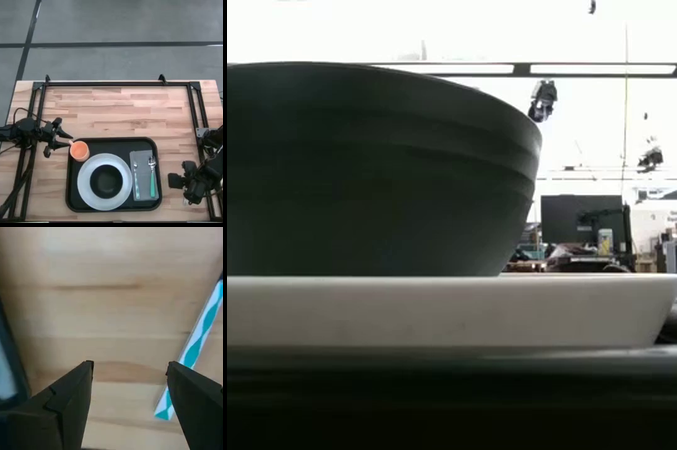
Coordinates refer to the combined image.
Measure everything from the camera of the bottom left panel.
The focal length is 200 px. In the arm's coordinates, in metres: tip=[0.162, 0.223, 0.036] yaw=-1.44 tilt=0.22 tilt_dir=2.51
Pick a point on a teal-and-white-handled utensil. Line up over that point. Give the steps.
Teal-and-white-handled utensil: at (197, 345)
Spot straight below the gripper: (138, 330)
Offset right in the image ~ 0.042 m
Offset up in the image ~ -0.005 m
Image right, in the arm's axes = (cos(yaw), sin(yaw)) = (cos(-1.44), sin(-1.44)) = (0.130, -0.991)
Image up, in the arm's axes = (-sin(yaw), cos(yaw)) = (0.991, 0.130)
Move = offset right * image right + offset up * image up = 0.042 * (0.130, -0.991) + (-0.005) * (0.991, 0.130) = (0.001, -0.042) m
New position = tip + move = (0.162, 0.223) + (0.001, -0.042) = (0.163, 0.181) m
Distance to move = sqrt(0.001**2 + (-0.042)**2) = 0.042 m
Lined up before moving (within 0.02 m)? 0.042 >= 0.02, so no
